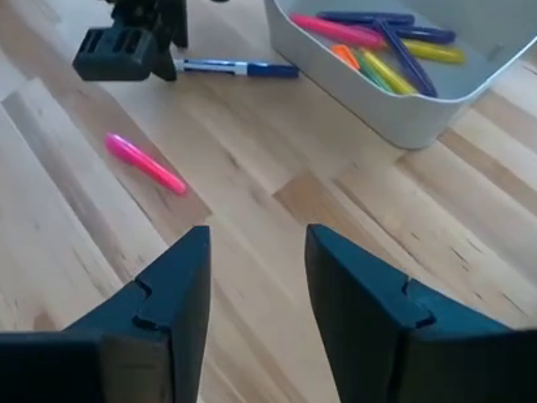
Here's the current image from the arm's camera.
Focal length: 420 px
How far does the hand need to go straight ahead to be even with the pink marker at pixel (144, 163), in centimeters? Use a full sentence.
Counting only the direction the gripper points, the pink marker at pixel (144, 163) is ahead of the jaw tips by 23.8 centimeters.
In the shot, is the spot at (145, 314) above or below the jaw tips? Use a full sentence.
The spot at (145, 314) appears below the jaw tips in the shot.
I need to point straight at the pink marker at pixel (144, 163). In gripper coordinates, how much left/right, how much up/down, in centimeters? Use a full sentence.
The gripper should go 7.6 centimeters to the left and 6.4 centimeters down.
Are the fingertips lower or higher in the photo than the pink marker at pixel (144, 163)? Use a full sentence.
The fingertips are lower in the photo.
